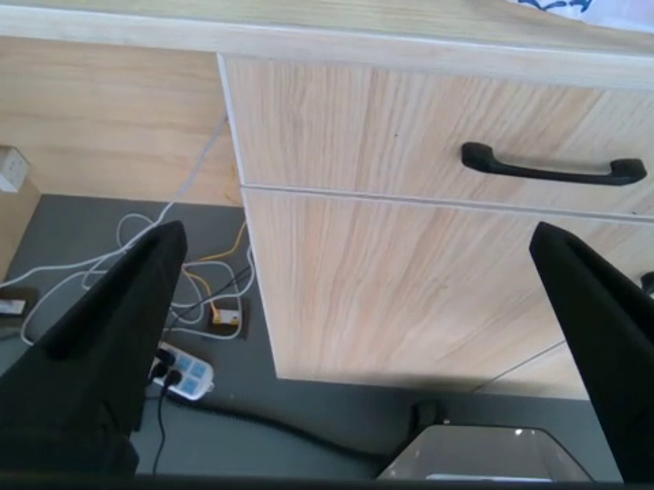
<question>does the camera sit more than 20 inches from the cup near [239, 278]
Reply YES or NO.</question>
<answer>Not in the image</answer>
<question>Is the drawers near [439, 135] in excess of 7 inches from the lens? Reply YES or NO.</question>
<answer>YES</answer>
